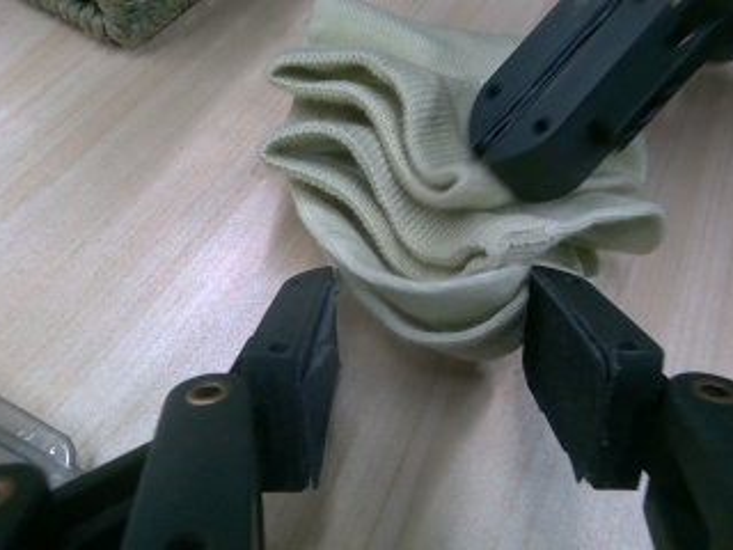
(1) Pick the farther one: the bunched sock seen at [415, 216] or the surface at [463, 372]. Format: JSON
Solution: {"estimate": "surface at [463, 372]"}
(2) If I drew a straight line from the surface at [372, 413] to the bunched sock seen at [415, 216], how long would it be in centimetres? Format: JSON
Solution: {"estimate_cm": 4.4}
(3) What's the distance to the surface at [372, 413] from the camera position in centimetres? Format: JSON
Solution: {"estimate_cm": 10.6}
(4) Please give distance of the surface at [406, 425] from the surface at [463, 372]. I need it in centimetres. Format: JSON
Solution: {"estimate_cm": 1.8}
(5) How much distance separates the camera from the surface at [445, 464] in centimetres? Format: JSON
Solution: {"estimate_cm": 10.3}
(6) How far back from the lens is the surface at [507, 496] in centimetres? Format: JSON
Solution: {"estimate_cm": 10.2}
(7) What's the camera depth reading for the surface at [1, 331] in centimetres? Format: JSON
Solution: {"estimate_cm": 10.1}
